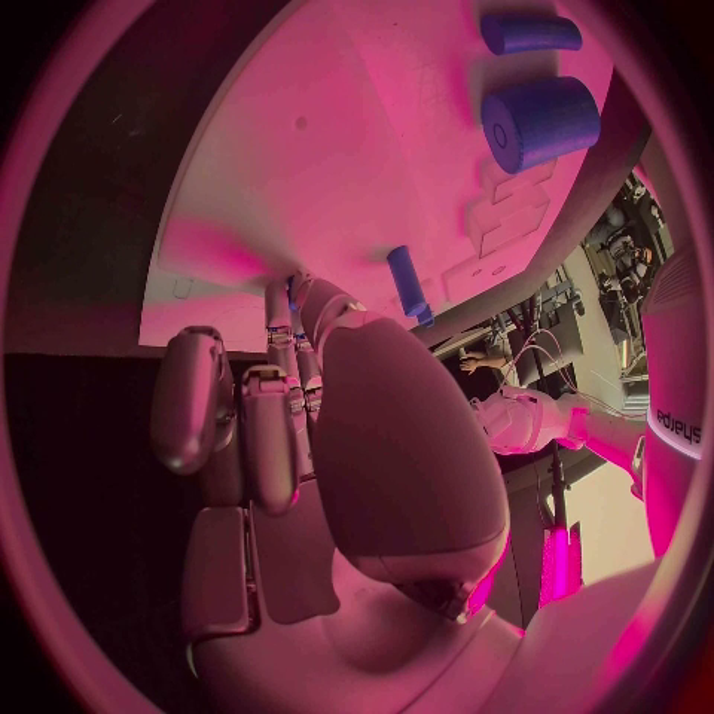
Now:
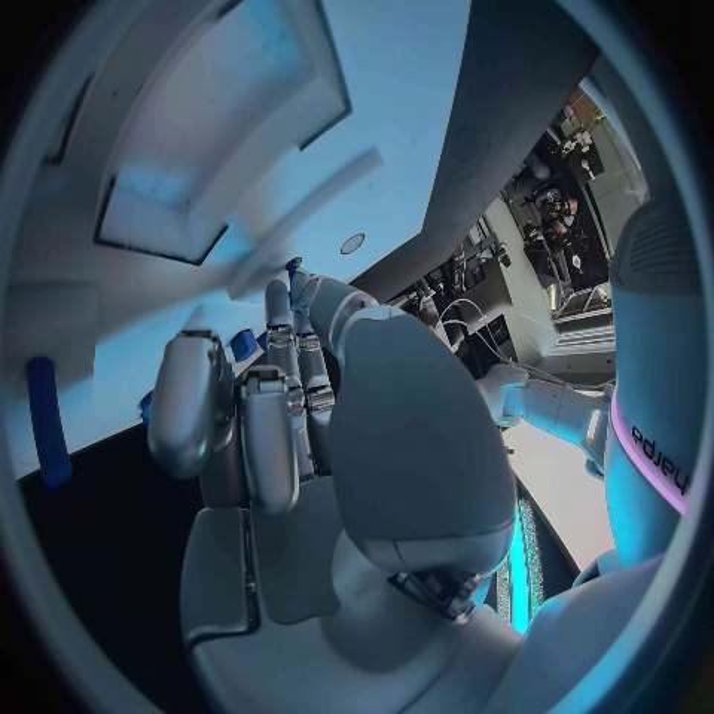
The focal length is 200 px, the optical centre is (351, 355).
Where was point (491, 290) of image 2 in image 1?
[564, 336]
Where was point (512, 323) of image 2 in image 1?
[580, 377]
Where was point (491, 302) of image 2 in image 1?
[564, 348]
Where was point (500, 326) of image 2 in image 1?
[569, 378]
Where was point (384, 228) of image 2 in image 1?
[511, 265]
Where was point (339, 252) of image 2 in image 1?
[491, 273]
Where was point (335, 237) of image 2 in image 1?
[496, 265]
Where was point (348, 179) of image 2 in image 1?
[514, 241]
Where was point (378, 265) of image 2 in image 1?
[493, 289]
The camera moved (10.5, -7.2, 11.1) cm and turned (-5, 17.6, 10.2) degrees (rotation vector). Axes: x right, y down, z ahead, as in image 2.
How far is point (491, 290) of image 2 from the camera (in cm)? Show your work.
In image 1: (564, 336)
Lens distortion: too large to triangulate
Estimated depth ~ 126.3 cm
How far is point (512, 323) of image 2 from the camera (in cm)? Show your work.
In image 1: (580, 377)
Lens distortion: too large to triangulate
Estimated depth ~ 230.7 cm
